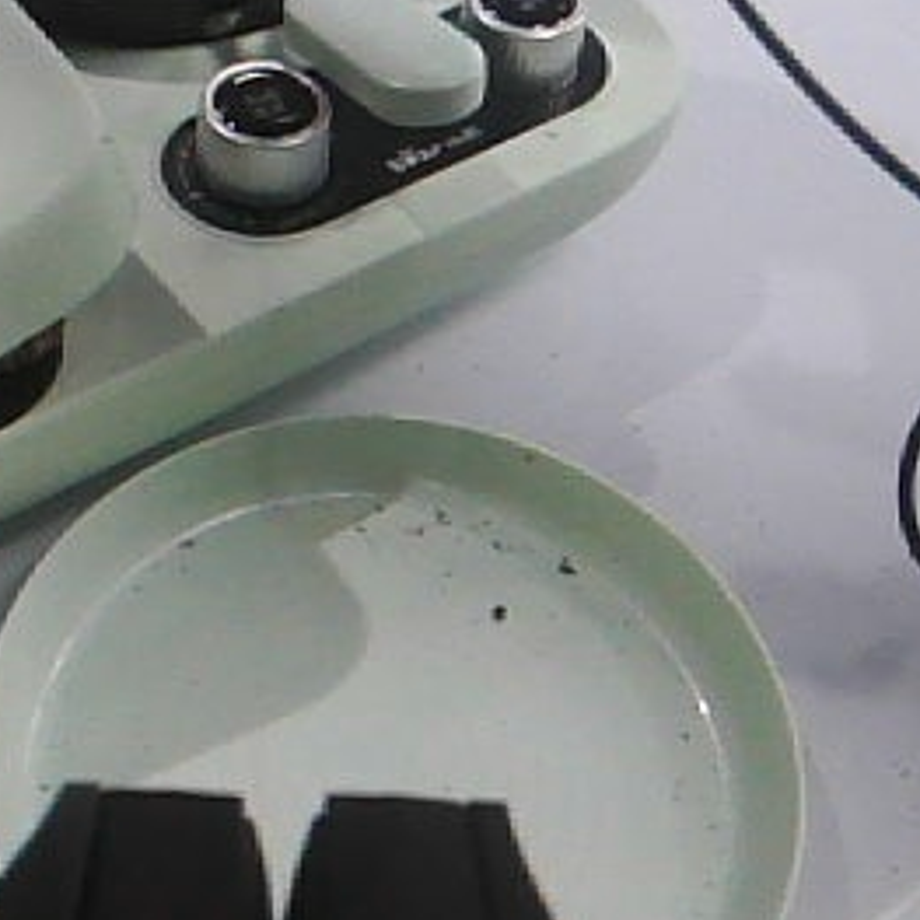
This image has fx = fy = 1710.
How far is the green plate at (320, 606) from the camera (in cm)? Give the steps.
Real size ≈ 18.3 cm
Edges: (30, 580), (799, 817)
Apparent size = sqrt((799 - 30)^2 + (817 - 580)^2) = 805 px
Distance from the camera = focal length * real size / apparent size = 1710 * 18.3 / 805 = 38.9 cm
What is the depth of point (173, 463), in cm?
42.3
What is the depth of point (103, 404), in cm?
39.3
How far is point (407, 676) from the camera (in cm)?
41.2
